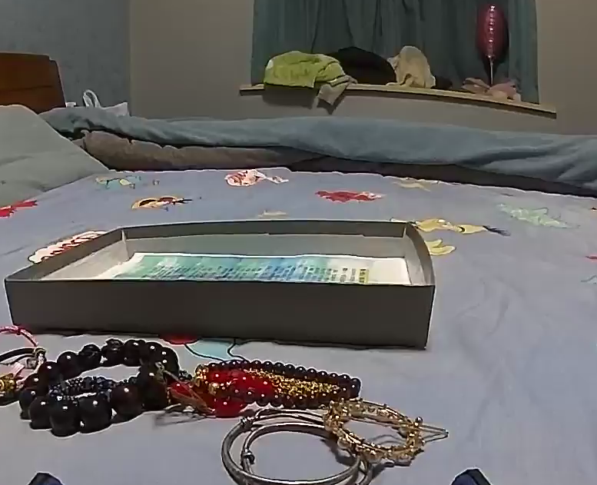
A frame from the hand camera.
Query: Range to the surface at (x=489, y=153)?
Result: 116.8 centimetres
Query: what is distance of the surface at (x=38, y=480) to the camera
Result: 8.6 centimetres
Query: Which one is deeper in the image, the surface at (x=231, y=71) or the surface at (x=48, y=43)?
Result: The surface at (x=231, y=71)
